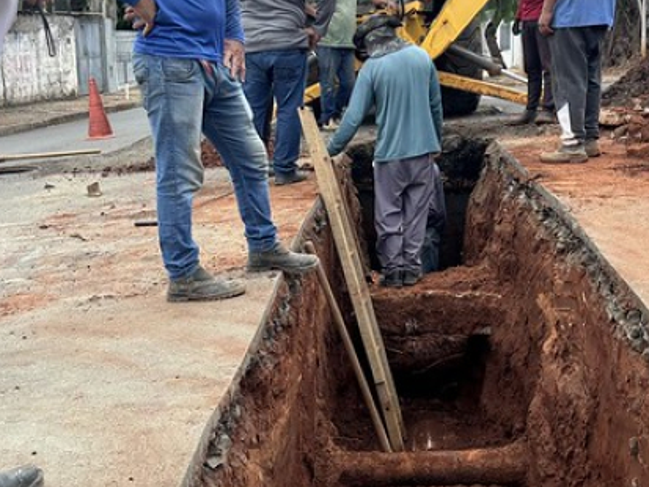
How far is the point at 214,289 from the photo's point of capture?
4245mm

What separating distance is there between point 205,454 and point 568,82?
4.80 meters

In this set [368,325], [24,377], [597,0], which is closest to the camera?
[24,377]

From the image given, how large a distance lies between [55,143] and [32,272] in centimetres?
939

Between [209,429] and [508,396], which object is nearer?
[209,429]

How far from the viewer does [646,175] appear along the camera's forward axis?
21.6ft

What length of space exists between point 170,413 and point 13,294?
2.18 meters

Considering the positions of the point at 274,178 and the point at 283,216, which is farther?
the point at 274,178

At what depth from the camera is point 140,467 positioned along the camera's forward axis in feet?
8.76

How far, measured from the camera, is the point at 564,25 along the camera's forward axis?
6.59 metres

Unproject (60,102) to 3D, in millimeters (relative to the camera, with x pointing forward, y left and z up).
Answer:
(23031, 6442, 3440)

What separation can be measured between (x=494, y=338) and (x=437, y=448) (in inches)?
33.4

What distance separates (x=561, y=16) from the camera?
21.5ft

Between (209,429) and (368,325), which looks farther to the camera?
(368,325)

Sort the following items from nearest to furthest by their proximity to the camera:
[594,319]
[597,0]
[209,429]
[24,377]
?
1. [209,429]
2. [24,377]
3. [594,319]
4. [597,0]

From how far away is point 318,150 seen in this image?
567 centimetres

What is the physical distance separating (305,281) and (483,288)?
208cm

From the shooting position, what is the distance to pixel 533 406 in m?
4.86

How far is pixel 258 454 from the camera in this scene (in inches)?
131

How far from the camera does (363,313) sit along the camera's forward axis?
5575 mm

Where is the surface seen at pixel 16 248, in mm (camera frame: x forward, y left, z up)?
(6108, 1989, -35)

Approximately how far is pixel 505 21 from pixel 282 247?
83.4 ft

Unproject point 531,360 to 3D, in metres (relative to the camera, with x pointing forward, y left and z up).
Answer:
(5.45, -1.22, -0.69)
